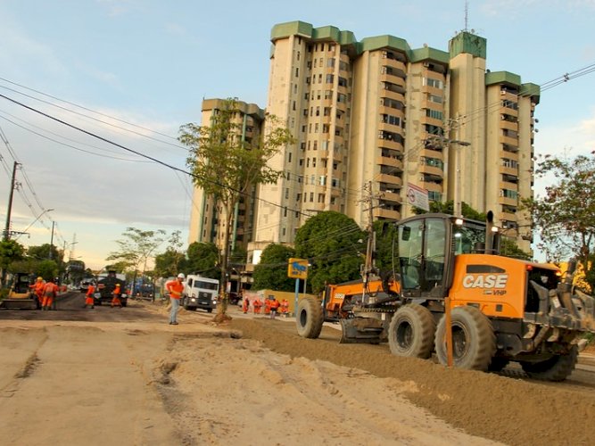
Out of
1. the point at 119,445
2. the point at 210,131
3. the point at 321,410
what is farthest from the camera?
the point at 210,131

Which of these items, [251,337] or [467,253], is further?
[251,337]

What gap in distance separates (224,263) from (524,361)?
16.0 meters

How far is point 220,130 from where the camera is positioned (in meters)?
25.0

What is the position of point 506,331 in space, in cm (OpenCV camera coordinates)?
(383, 199, 977)

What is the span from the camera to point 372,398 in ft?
24.6

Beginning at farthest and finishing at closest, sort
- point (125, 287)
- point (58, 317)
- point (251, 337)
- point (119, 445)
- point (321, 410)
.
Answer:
point (125, 287) → point (58, 317) → point (251, 337) → point (321, 410) → point (119, 445)

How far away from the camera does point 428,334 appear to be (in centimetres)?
1097

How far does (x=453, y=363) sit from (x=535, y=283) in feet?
6.88

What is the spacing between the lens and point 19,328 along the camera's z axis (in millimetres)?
13140

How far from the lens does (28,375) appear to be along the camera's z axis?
7903mm

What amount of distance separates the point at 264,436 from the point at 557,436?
3.40 metres

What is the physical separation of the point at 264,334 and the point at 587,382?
8106mm

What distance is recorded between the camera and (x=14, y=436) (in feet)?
16.3

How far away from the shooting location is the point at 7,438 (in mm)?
4898

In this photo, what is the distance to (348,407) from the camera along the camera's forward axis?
22.5 feet

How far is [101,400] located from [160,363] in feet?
8.30

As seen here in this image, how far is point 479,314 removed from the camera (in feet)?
31.7

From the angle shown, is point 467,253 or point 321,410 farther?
point 467,253

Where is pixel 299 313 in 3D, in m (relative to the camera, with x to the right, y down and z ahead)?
(0.06, 2.79, 16.50)

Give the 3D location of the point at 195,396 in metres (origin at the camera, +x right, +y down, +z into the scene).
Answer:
(-1.32, 2.25, 6.96)

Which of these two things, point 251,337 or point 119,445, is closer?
point 119,445

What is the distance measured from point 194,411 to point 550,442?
4.00 metres
